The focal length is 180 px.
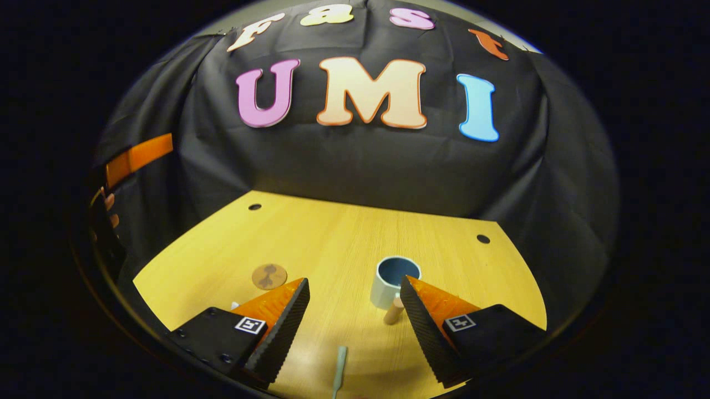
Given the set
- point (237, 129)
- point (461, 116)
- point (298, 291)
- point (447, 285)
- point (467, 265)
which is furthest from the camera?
point (237, 129)

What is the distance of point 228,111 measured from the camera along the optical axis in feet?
1.490

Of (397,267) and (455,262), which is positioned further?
(455,262)

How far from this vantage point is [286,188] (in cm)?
68.7

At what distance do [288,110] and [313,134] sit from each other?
0.143 meters

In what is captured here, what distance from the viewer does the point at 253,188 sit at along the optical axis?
0.688m

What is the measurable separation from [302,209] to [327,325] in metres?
0.479

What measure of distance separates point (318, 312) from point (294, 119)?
64.5 centimetres

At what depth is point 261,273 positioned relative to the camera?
1.099 ft

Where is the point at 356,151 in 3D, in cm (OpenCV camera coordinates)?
(0.3, -20.3, 58.1)

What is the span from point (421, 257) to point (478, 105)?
23.80 inches

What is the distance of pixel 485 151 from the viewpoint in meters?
0.488

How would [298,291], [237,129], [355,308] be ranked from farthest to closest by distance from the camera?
1. [237,129]
2. [355,308]
3. [298,291]

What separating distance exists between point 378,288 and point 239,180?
0.689 m

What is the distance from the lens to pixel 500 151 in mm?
473

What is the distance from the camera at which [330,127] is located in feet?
1.799

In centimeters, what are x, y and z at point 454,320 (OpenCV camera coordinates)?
(5.1, 6.9, 6.2)

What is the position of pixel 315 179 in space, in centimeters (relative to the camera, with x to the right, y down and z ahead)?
(-15.5, -10.4, 65.8)

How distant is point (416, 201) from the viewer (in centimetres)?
63.7

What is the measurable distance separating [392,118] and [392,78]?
166 mm

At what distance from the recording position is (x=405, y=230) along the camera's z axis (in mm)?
535

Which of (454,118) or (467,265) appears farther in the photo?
(454,118)
